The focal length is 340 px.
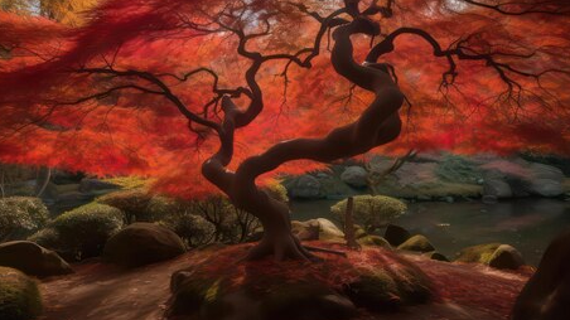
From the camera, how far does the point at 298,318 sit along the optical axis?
11.4 feet

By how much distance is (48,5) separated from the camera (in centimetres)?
648

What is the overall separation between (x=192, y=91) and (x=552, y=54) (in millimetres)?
5887

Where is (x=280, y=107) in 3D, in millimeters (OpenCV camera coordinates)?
(-107, -1071, 6831)

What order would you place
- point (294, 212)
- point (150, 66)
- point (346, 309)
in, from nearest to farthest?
point (346, 309) → point (150, 66) → point (294, 212)

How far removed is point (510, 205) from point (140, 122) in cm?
2139

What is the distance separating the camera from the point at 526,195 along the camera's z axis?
74.0 feet

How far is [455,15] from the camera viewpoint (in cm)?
512

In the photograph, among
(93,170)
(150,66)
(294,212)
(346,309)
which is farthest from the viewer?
(294,212)

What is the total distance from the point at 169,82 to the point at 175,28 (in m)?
1.62

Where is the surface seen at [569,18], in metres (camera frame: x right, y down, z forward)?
(3.55, -1.79, 4.34)

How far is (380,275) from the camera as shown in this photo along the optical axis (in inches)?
161

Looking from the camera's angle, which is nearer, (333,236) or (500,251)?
(500,251)

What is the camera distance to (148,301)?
4848 millimetres

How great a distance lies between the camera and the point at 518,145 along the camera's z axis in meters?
7.15

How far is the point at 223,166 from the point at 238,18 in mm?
2236

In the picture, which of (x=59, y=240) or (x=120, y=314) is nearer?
(x=120, y=314)

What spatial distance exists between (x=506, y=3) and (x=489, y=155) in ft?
79.4

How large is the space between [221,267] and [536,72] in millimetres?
5868

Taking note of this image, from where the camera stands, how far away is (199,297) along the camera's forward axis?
13.1 feet

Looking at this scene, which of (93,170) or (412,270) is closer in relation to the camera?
(412,270)

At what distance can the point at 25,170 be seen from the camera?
19.9m

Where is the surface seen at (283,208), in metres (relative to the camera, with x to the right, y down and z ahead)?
(-0.04, 0.69, 4.95)
